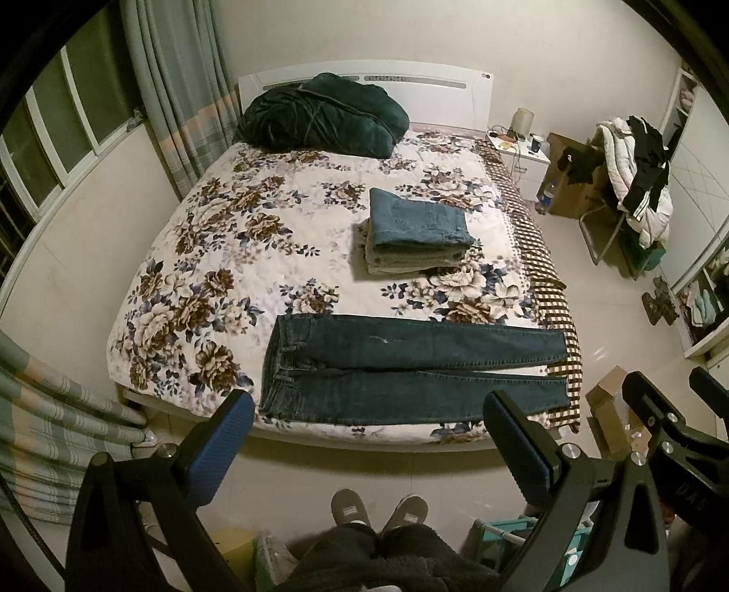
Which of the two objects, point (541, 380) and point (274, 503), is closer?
point (541, 380)

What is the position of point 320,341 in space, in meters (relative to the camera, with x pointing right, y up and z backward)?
(-0.128, -0.084, -0.764)

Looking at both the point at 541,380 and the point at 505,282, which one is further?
the point at 505,282

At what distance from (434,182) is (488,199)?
0.26m

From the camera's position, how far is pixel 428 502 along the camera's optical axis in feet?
2.99

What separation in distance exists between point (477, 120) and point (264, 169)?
1.49 meters

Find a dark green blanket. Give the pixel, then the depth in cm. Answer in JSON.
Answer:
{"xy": [319, 116], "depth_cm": 119.2}

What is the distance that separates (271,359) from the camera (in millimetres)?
758

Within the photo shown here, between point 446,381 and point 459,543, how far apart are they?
791 millimetres

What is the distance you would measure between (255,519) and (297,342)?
32.86 inches

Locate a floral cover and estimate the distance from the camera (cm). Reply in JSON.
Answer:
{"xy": [219, 255], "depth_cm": 94.5}

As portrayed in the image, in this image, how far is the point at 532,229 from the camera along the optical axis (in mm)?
1020

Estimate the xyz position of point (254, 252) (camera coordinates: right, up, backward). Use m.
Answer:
(-0.411, 0.215, -0.950)

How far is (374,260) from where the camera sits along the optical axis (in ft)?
2.71

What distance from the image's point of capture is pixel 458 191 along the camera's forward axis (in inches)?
44.92

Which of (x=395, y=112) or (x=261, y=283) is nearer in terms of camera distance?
(x=261, y=283)

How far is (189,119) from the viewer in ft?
3.66

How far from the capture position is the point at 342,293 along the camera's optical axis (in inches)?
33.80

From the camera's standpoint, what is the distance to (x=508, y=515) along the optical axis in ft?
2.79
